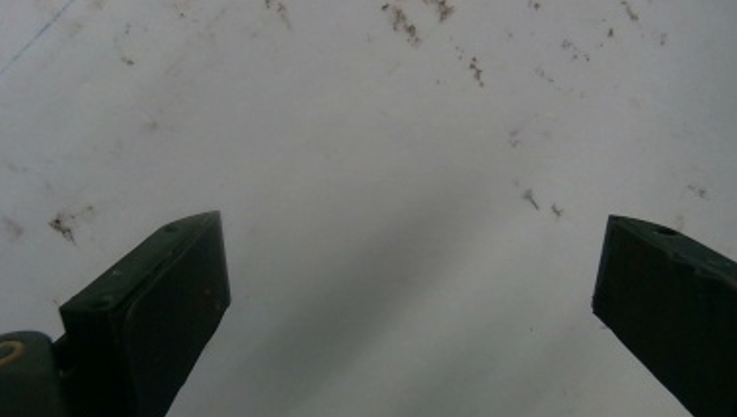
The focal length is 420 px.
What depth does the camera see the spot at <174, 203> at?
From the viewpoint of this photo, the spot at <174, 203> is 5.1 in away.
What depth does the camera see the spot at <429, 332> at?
From the viewpoint of this photo, the spot at <429, 332> is 5.9 in away.
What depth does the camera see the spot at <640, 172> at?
From the viewpoint of this photo, the spot at <640, 172> is 6.1 in away.
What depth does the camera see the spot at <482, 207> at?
From the viewpoint of this photo, the spot at <482, 207> is 5.8 in away.
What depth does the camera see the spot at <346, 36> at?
From the viewpoint of this photo, the spot at <346, 36> is 5.1 in away.
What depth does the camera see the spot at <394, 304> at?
From the viewpoint of this photo, the spot at <394, 304> is 5.8 in away.
